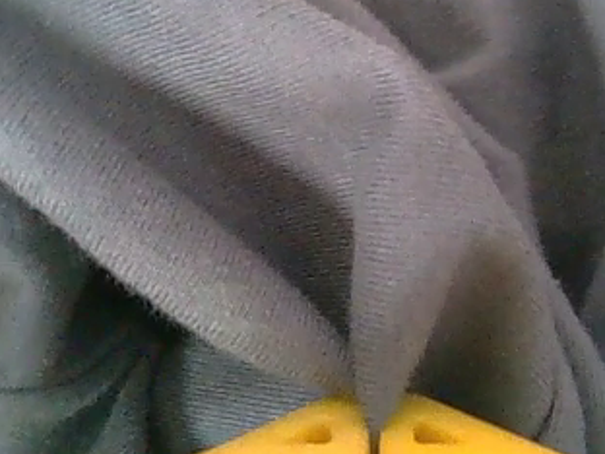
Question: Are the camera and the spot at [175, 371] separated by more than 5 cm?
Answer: Yes

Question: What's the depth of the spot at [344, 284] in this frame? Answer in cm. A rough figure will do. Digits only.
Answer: 9

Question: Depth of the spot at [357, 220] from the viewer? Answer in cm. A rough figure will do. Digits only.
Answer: 9

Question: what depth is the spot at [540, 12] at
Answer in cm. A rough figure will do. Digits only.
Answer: 11

